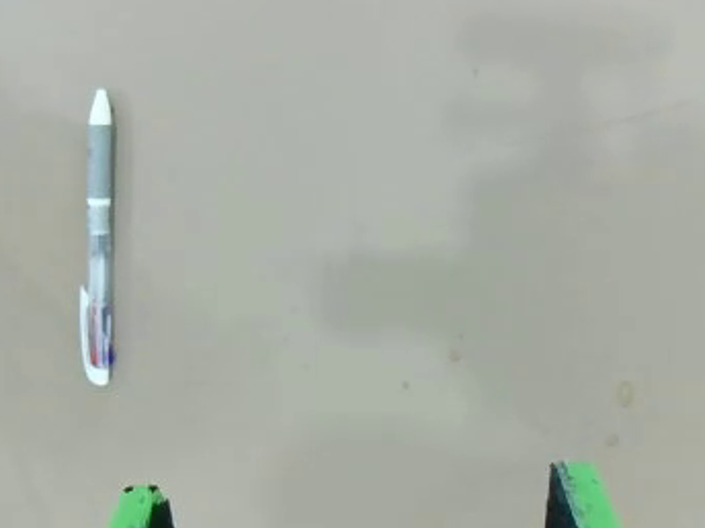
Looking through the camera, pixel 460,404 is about 32.8 cm away.
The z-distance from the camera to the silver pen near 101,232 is 33.9 cm.
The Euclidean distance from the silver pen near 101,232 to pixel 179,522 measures 15.6 cm.
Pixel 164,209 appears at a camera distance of 33.9 cm.
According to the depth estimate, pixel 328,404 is 34.0 cm from the camera.
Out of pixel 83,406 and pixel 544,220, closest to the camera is pixel 544,220.
